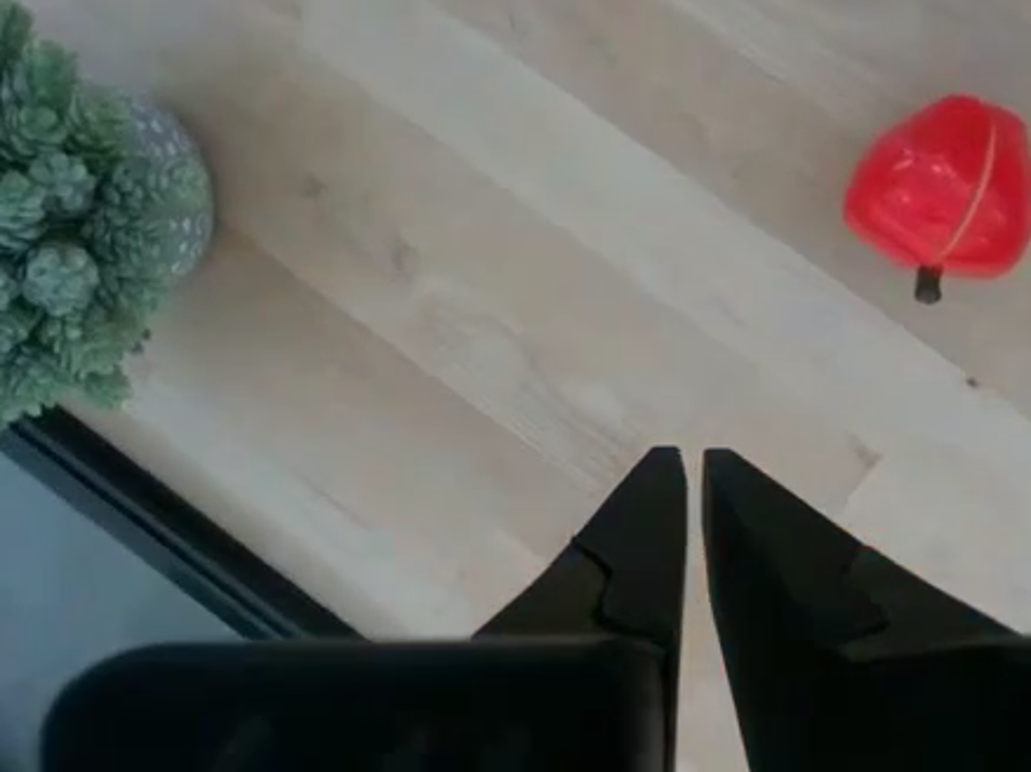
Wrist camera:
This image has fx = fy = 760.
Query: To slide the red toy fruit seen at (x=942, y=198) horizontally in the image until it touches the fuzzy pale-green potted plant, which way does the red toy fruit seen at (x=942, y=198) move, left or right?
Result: Left.
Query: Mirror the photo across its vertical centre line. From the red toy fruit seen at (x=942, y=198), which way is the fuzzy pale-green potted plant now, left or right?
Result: Right.
